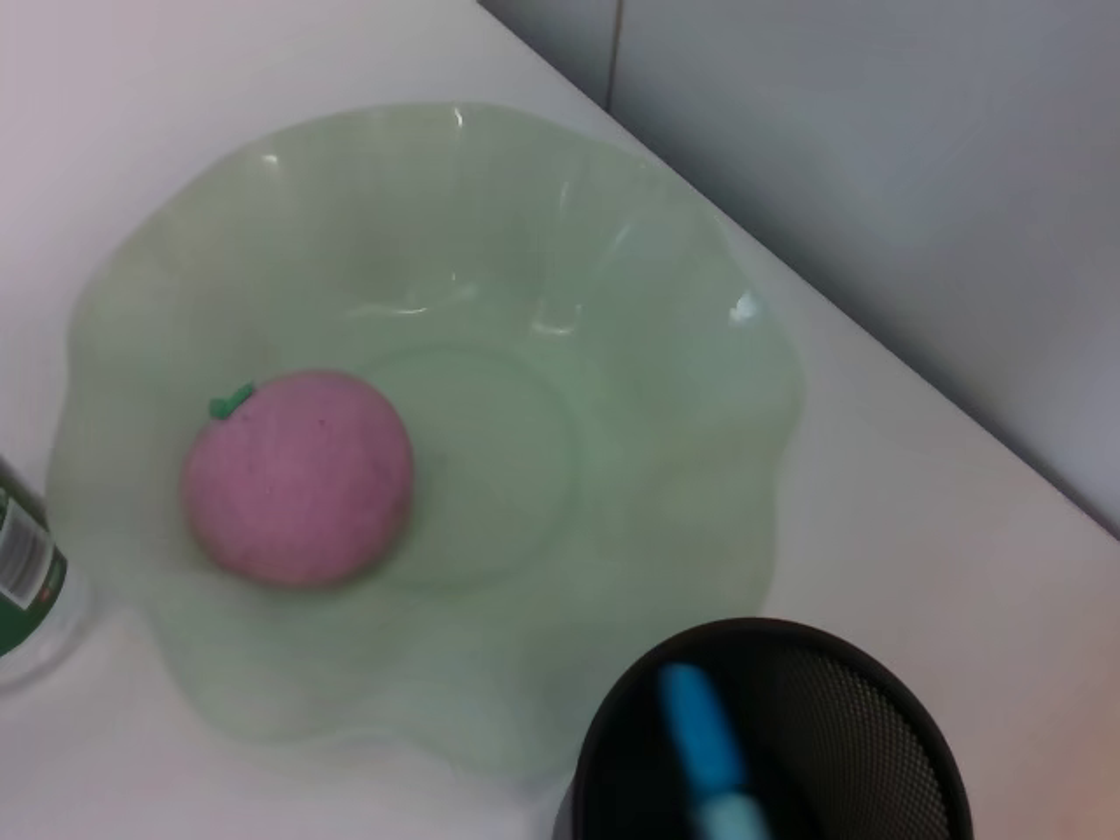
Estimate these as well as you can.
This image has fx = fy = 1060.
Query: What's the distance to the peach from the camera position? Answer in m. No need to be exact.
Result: 0.29
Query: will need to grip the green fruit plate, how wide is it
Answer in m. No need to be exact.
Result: 0.22
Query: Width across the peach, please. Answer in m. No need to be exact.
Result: 0.07
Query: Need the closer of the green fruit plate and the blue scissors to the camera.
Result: blue scissors
